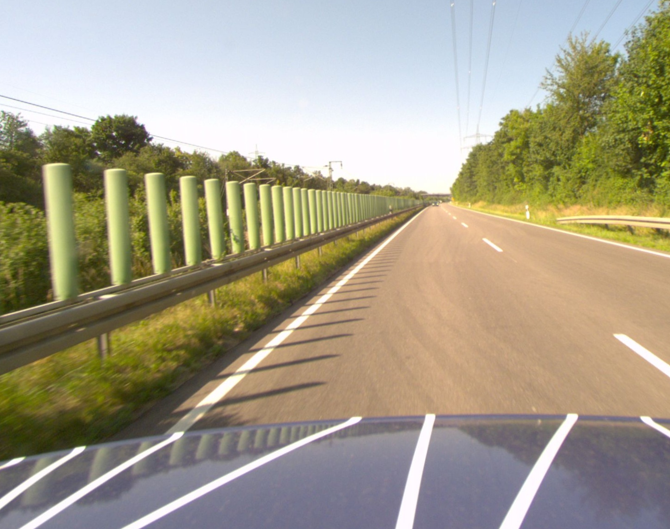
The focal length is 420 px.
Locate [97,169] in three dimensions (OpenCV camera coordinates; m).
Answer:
(-26.03, -11.32, 54.81)

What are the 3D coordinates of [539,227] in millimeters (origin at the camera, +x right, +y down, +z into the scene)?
(10997, -1852, 20570)

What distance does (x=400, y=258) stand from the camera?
40.5 ft

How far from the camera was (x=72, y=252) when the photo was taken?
28.5 feet

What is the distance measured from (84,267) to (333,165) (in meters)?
46.6

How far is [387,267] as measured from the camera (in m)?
10.9

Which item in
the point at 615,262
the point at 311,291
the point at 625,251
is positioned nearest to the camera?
the point at 311,291

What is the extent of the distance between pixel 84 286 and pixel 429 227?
19.7m

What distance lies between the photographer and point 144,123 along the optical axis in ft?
224

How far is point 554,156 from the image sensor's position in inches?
1147

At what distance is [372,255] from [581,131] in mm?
24041

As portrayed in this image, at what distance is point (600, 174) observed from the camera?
23.0 meters

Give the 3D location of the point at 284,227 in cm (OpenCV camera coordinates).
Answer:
(-101, -89, 1011)

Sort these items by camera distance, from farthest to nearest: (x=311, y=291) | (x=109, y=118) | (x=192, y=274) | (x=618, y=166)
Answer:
1. (x=109, y=118)
2. (x=618, y=166)
3. (x=311, y=291)
4. (x=192, y=274)

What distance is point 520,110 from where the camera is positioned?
4133cm

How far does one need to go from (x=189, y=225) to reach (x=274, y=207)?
335 centimetres

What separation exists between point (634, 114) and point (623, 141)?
1523 mm

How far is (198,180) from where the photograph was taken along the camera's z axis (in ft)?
248

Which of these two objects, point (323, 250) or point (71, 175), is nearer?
point (323, 250)

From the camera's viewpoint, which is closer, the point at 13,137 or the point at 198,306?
the point at 198,306

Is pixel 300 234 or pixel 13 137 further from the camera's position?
pixel 13 137

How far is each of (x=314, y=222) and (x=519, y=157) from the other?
3692 centimetres

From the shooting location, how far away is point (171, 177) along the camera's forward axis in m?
60.9
